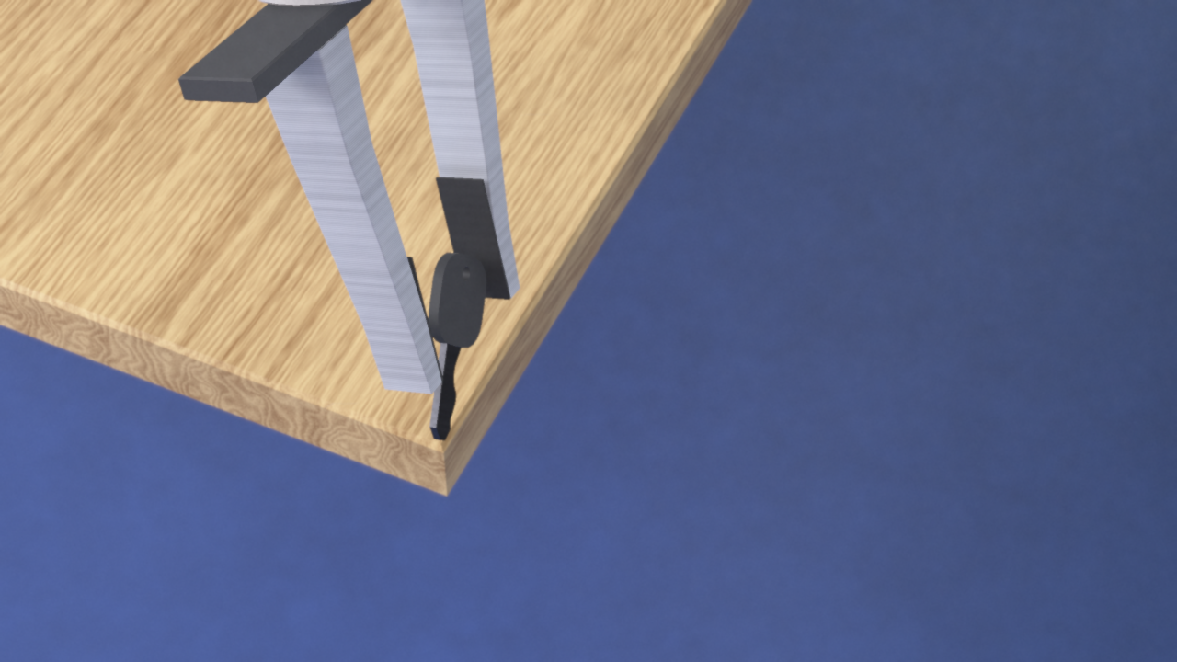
Looking at this photo, what's the depth of pixel (473,351), in cm?
81.7 cm
I want to know how far the key at (453,325) is from the camera. (in cm)
60.5 cm
I need to know which of pixel (372,262) and pixel (510,196) is farther from the camera.
pixel (510,196)
If I'm looking through this camera, how far away is pixel (329,267), in cm?
84.3 cm
What's the depth of pixel (1097,416) in this frame, in cm?
164.0 cm
Which is at a greater distance from the camera, pixel (130,66) or pixel (333,85)?
pixel (130,66)
